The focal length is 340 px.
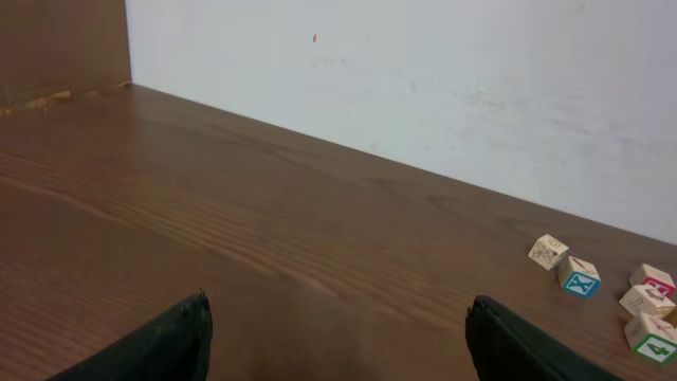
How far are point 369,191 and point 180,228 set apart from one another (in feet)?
0.860

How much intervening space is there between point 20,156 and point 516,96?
673mm

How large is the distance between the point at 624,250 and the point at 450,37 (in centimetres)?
42.1

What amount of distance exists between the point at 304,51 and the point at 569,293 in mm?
515

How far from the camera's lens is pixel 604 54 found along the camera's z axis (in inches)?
18.87

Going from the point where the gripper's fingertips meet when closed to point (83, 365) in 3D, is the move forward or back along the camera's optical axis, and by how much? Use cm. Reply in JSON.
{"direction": "back", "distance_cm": 3.7}

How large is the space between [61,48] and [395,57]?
1.719ft

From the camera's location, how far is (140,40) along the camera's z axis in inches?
24.87

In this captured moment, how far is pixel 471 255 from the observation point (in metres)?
0.425

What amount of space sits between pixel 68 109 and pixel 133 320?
43.7 centimetres

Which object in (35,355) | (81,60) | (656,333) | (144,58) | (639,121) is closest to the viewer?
(35,355)

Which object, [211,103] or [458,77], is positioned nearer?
[458,77]

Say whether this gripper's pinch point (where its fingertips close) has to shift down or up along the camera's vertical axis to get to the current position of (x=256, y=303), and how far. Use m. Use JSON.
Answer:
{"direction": "down", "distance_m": 0.063}

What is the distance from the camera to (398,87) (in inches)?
22.18

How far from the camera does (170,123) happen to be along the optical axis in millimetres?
562

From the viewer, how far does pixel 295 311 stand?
0.299 meters

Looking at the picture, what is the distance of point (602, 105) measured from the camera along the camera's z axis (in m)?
0.508

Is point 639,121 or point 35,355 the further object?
point 639,121

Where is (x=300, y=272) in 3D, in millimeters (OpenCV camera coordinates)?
(-39, 80, 340)

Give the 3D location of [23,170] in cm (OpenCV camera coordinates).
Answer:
(-35.6, -2.3, 38.2)

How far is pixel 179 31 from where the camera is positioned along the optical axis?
1.992 feet

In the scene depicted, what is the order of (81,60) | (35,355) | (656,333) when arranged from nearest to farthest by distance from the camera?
(35,355) → (656,333) → (81,60)

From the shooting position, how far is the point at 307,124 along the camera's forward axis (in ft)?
2.067

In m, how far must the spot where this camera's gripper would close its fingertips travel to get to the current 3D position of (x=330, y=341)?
0.207

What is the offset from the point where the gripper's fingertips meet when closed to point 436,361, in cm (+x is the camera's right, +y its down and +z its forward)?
(8.1, 10.9, 19.2)

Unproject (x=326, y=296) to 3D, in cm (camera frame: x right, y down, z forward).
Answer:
(-1.4, 9.8, 32.1)

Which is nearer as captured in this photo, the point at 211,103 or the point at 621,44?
the point at 621,44
